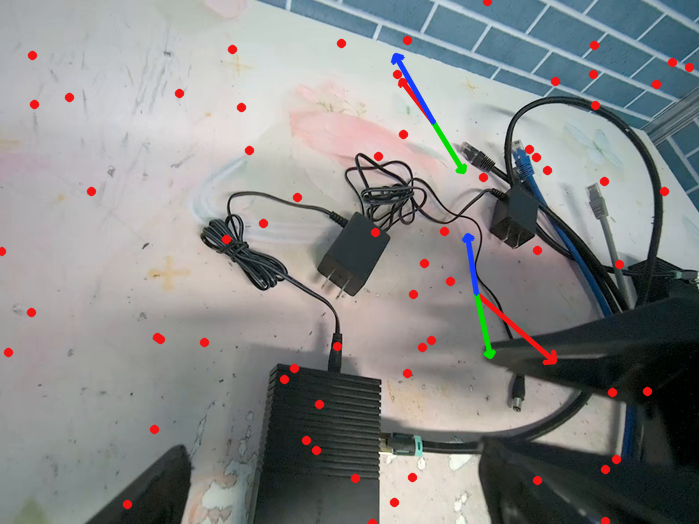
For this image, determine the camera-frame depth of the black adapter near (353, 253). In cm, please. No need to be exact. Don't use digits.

twenty-two centimetres

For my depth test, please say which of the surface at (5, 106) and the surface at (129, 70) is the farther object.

the surface at (129, 70)

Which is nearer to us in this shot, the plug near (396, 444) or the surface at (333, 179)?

the plug near (396, 444)

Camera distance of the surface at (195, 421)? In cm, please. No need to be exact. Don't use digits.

sixteen centimetres

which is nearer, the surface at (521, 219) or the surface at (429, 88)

the surface at (521, 219)

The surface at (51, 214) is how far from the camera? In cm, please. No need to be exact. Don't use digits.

eighteen centimetres

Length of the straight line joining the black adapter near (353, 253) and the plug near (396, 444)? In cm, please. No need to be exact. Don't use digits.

twelve centimetres

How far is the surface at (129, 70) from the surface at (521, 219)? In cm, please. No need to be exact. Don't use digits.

thirty-eight centimetres

